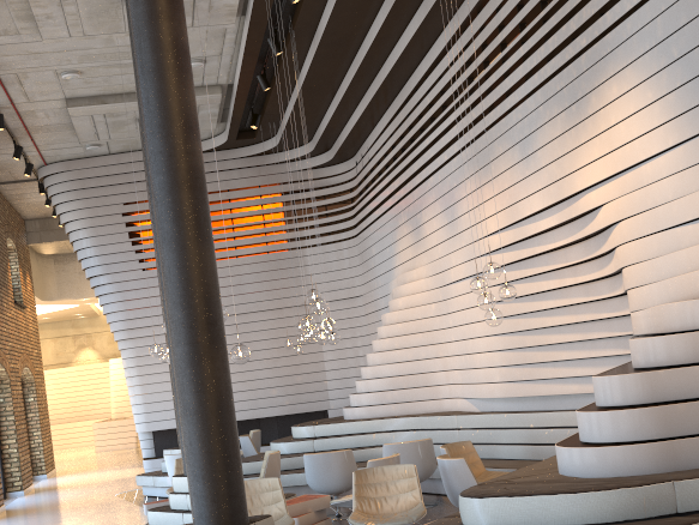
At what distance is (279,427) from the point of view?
19991mm

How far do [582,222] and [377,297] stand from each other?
852 cm

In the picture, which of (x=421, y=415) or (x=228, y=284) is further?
(x=228, y=284)

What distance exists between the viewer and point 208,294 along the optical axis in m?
7.01

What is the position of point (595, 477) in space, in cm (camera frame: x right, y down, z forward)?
(131, 115, 564)

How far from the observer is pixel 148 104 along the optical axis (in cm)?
714

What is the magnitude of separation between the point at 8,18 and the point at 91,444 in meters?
26.5

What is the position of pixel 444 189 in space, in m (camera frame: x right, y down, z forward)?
(1.16, -0.88, 13.11)

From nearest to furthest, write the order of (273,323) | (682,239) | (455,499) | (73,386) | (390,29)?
(682,239)
(455,499)
(390,29)
(273,323)
(73,386)

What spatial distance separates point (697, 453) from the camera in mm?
5511

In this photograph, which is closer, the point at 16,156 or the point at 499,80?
the point at 499,80

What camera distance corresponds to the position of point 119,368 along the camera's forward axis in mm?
34437

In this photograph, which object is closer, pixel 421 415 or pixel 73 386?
pixel 421 415

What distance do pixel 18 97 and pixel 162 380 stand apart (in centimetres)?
651

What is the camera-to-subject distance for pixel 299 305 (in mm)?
19570

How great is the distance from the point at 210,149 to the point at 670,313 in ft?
46.8

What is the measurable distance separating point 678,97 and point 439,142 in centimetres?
591

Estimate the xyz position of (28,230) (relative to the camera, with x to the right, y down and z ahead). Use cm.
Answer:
(-777, -77, 2537)

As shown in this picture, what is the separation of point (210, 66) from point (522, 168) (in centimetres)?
635

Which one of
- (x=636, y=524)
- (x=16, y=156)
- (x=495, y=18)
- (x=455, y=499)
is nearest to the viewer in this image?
(x=636, y=524)

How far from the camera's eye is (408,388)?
14.3m

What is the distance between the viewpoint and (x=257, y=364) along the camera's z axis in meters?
19.6

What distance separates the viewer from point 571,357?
35.3 feet
